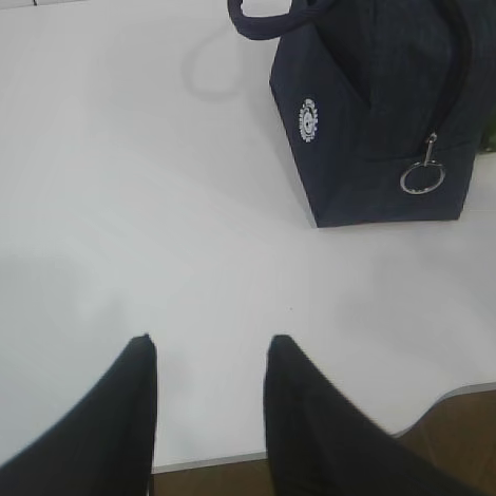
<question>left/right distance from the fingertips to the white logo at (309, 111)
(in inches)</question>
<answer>Just about 3.4 inches right.</answer>
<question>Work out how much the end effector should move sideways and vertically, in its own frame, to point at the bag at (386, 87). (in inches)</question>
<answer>You'd move 4.6 inches right and 1.7 inches up.</answer>
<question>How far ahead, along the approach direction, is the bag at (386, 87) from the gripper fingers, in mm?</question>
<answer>256 millimeters ahead.</answer>
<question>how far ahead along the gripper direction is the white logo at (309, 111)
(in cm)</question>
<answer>Roughly 35.2 centimeters ahead of the tips.</answer>
